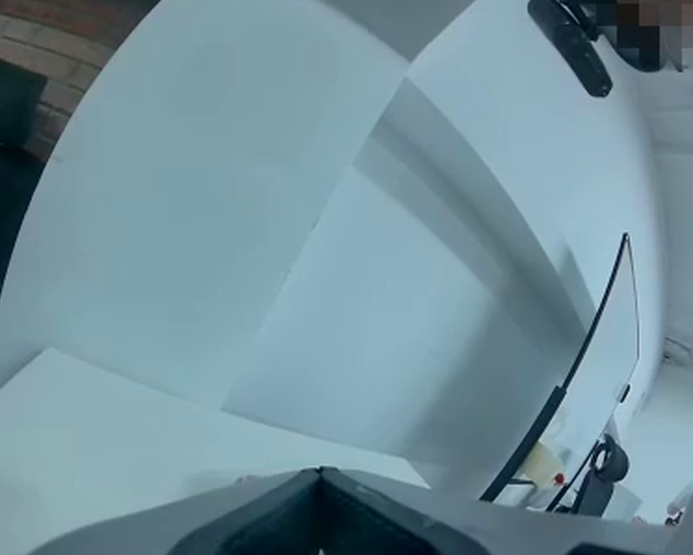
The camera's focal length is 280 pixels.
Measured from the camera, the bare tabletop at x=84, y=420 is 21.0 centimeters away.
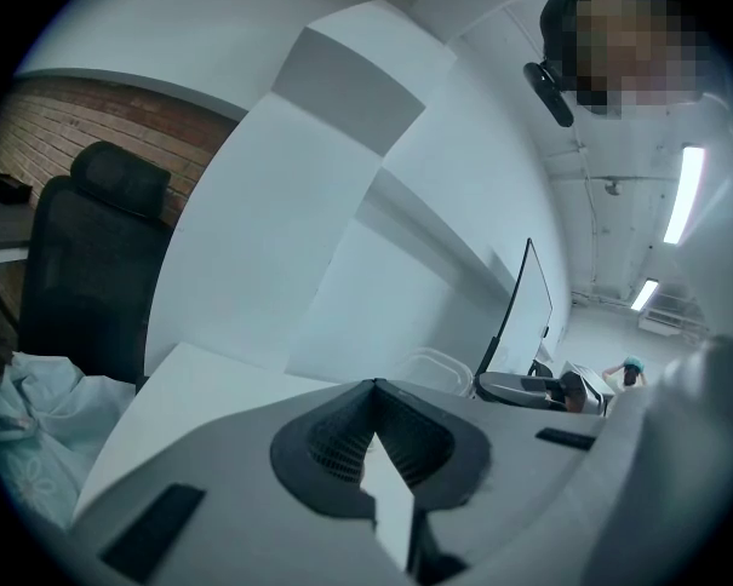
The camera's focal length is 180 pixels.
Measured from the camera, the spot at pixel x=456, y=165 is 65.0 centimeters away.
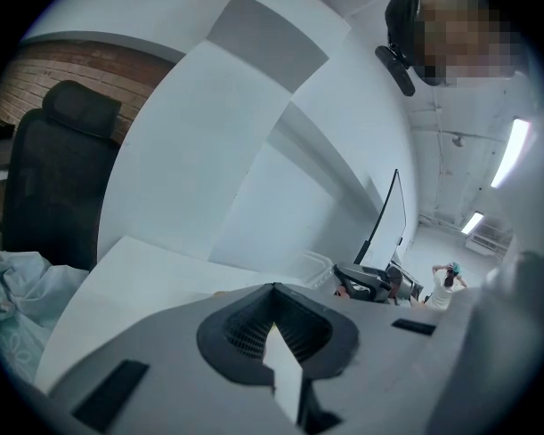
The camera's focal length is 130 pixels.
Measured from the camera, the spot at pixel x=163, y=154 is 30.2 centimeters away.
